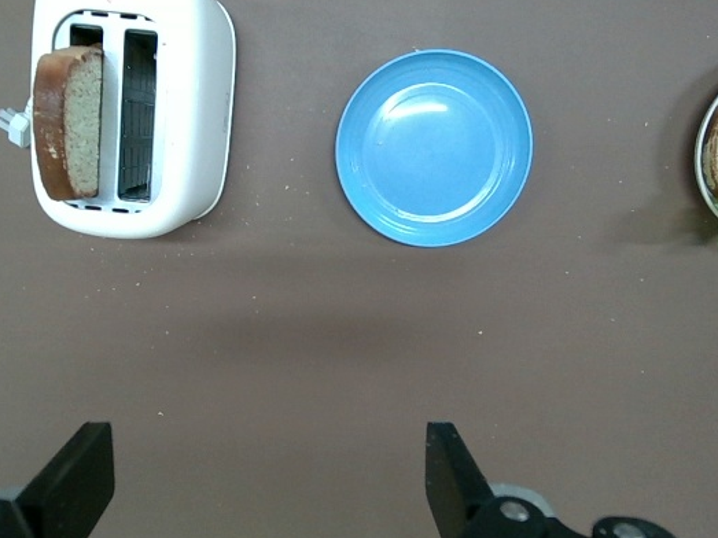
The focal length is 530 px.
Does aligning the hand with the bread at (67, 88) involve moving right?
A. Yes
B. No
B
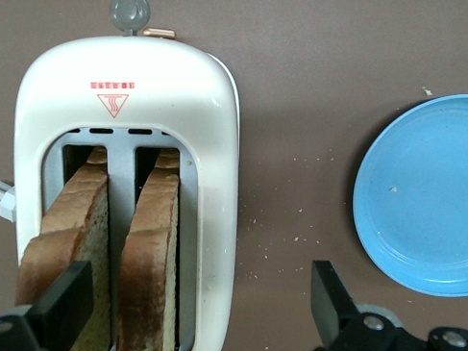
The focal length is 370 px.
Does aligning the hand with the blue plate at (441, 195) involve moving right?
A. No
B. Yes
B
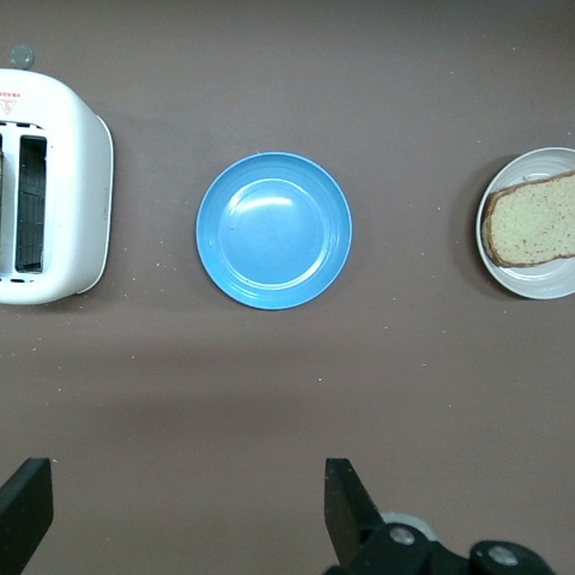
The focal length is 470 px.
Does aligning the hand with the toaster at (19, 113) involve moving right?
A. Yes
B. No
B
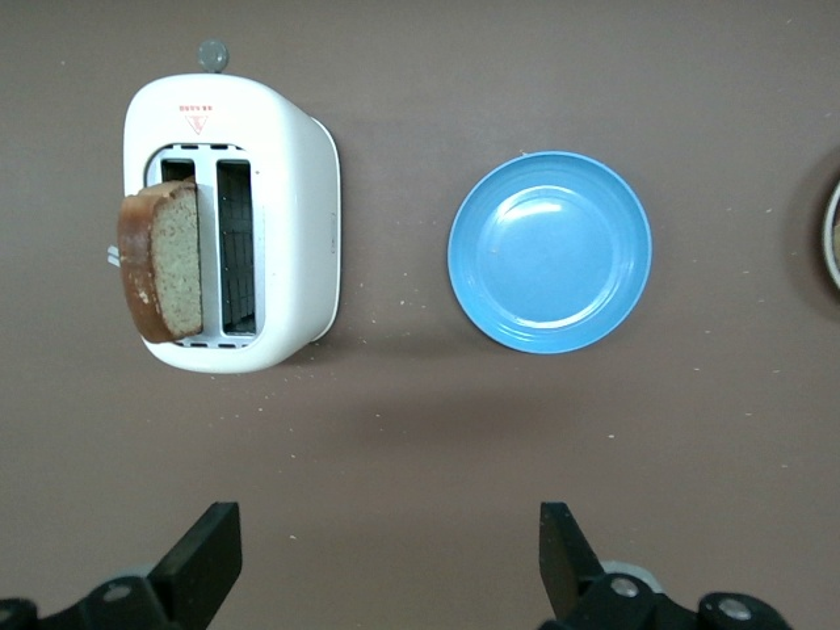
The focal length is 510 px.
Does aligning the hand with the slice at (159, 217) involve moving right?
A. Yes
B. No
B
